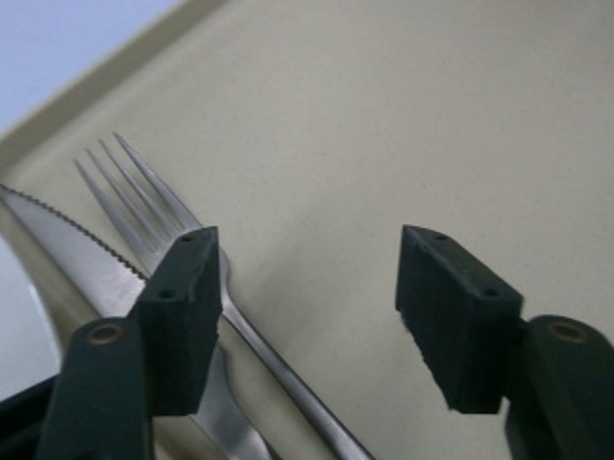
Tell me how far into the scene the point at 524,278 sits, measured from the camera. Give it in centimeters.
It's roughly 15.8 centimeters from the lens.
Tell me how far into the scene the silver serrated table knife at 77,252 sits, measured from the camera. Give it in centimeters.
It's roughly 13.5 centimeters from the lens.
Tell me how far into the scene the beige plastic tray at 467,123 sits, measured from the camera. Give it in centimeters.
It's roughly 17.7 centimeters from the lens.
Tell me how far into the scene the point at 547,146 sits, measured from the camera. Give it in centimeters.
It's roughly 18.0 centimeters from the lens.
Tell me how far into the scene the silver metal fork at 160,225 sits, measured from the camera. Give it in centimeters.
It's roughly 14.3 centimeters from the lens.
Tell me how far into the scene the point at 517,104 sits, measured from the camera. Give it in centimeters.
It's roughly 18.5 centimeters from the lens.
